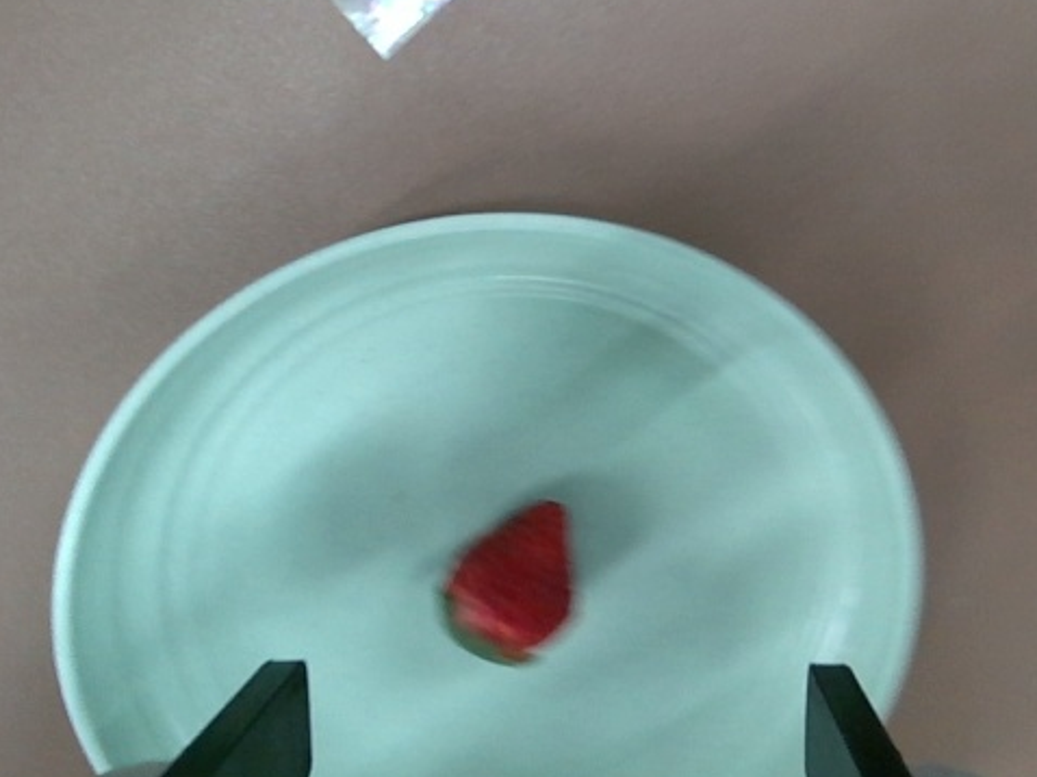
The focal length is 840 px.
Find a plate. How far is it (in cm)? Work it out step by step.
Pixel: (304, 463)
Edges: (59, 544), (920, 544)
Span in the image = 920 - 59 = 861 px
True span: about 19.2 cm
Distance = focal length * true span / span in the image = 840 * 19.2 / 861 = 18.7 cm
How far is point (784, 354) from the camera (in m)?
0.193
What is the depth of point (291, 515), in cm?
20.0
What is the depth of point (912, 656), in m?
0.242
